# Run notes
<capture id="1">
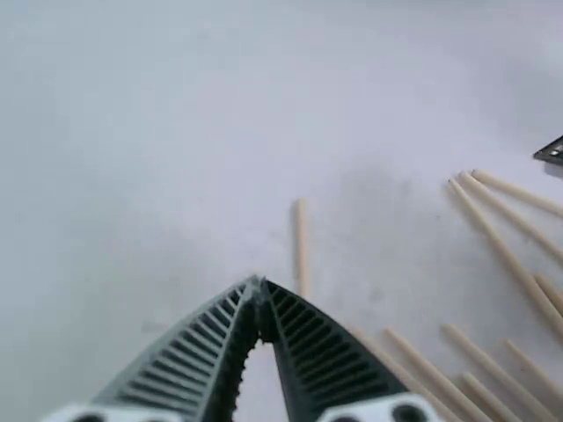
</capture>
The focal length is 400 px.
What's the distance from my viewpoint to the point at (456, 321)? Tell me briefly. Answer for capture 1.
Depth: 18.3 cm.
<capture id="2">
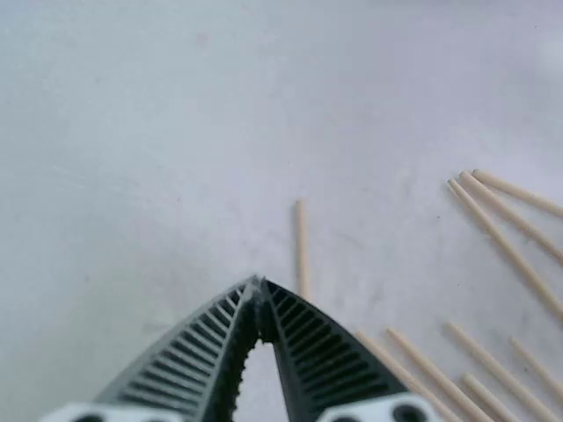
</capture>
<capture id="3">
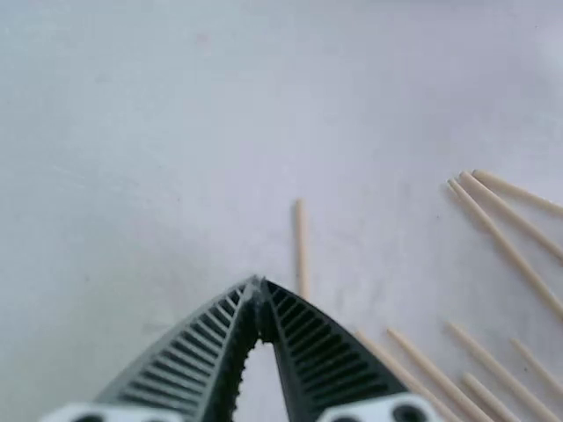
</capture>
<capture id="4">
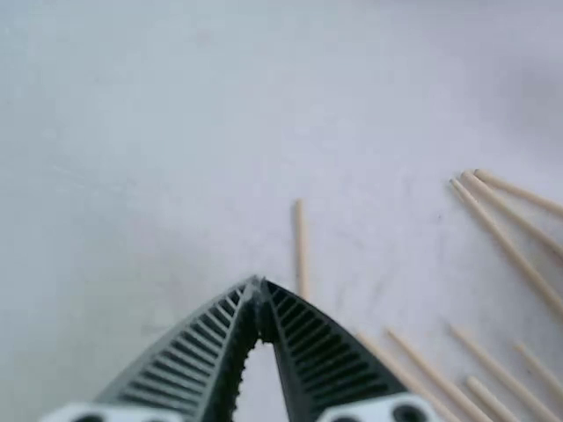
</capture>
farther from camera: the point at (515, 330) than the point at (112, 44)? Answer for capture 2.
no
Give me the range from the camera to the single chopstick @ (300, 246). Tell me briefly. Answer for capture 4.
Close to 19.8 cm.
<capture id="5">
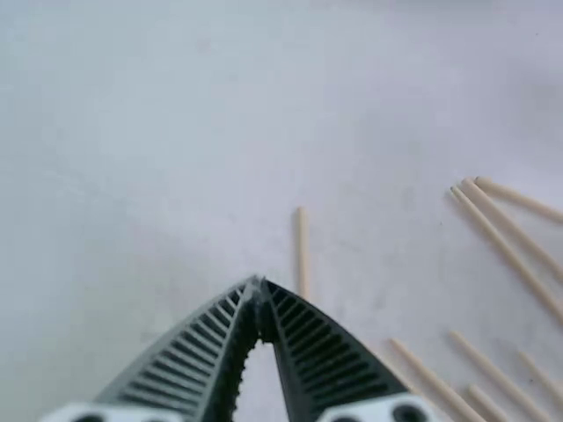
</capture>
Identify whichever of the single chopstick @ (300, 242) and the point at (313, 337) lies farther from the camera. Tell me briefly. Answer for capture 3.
It's the single chopstick @ (300, 242).
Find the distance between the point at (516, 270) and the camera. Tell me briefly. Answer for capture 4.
Depth: 18.8 cm.
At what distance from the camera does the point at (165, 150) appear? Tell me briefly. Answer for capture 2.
22.7 cm, roughly.
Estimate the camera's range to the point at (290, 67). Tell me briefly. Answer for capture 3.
About 24.8 cm.
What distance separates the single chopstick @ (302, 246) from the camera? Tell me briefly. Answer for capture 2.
That's 19.9 cm.
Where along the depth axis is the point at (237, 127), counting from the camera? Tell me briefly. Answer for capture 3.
Estimated at 23.2 cm.
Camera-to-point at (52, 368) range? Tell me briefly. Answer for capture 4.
Maybe 18.1 cm.
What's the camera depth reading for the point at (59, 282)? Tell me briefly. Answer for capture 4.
19.7 cm, roughly.
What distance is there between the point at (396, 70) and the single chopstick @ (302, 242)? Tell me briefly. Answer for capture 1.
~12.4 cm
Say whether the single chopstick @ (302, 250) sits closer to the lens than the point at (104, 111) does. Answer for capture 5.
yes
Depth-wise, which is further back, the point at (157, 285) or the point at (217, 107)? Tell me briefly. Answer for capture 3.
The point at (217, 107) is more distant.
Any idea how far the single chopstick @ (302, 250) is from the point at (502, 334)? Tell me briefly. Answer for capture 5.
9.6 cm or so.
